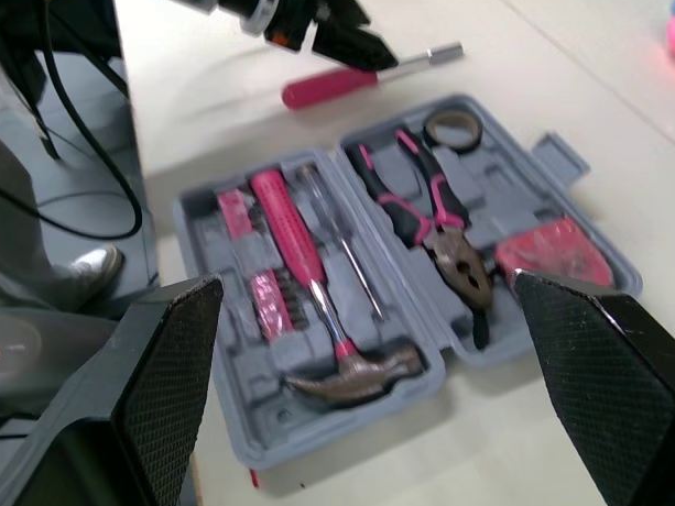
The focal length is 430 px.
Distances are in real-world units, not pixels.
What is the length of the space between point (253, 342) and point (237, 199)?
0.110 meters

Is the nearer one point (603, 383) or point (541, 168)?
point (603, 383)

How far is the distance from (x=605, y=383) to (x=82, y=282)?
121.6 cm

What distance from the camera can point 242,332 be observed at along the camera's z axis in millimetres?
259

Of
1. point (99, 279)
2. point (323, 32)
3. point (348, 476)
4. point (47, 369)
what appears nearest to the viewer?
point (348, 476)

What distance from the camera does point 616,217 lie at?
29.1 centimetres

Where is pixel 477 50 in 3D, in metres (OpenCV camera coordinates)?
(0.133, -0.193, 0.408)

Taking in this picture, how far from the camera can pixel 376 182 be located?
0.308 metres

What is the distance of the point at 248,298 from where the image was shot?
0.269 meters

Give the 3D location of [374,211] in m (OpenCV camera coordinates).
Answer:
(0.025, -0.028, 0.291)

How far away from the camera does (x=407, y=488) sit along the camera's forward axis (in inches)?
8.44

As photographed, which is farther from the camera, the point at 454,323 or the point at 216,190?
the point at 216,190

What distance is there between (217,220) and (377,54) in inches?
7.00

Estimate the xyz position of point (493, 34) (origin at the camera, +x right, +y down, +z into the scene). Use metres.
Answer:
(0.153, -0.214, 0.419)

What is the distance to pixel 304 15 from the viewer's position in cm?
30.4

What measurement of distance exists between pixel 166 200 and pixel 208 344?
275mm

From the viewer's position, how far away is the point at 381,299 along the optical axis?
0.258 m

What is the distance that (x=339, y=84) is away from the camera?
14.83 inches

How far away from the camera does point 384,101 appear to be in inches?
14.87

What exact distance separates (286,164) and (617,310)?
27.5 centimetres

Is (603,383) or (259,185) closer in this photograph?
(603,383)

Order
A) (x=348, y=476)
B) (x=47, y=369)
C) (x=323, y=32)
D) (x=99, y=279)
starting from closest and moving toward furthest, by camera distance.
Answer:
(x=348, y=476)
(x=323, y=32)
(x=47, y=369)
(x=99, y=279)

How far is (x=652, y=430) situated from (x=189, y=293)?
80 mm
